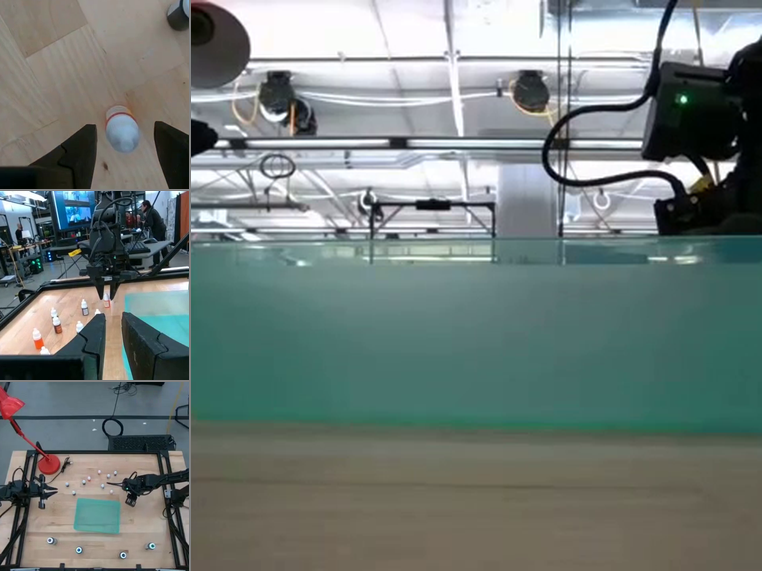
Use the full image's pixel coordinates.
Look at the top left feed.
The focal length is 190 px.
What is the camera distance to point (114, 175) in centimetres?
13.0

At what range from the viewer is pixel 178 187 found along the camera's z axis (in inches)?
2.98

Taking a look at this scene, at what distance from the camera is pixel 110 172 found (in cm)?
13.0

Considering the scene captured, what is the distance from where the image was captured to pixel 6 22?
0.125m

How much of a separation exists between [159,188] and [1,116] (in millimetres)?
120

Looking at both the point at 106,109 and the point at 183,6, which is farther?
the point at 106,109

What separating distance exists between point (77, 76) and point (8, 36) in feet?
0.169

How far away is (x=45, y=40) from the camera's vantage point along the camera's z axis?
124mm

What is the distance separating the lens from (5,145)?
0.437ft

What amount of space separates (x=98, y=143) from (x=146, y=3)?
3.83 inches

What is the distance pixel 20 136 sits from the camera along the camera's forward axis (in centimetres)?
13.2

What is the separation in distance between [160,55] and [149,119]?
4.3 centimetres

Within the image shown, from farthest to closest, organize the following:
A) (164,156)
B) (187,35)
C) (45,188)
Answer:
(187,35) → (164,156) → (45,188)

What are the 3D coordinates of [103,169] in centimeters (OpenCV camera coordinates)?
(0.7, 5.3, 13.0)

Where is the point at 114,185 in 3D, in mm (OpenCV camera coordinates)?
(15, 64, 131)

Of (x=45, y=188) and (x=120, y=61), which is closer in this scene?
(x=45, y=188)

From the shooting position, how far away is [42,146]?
13.2 centimetres
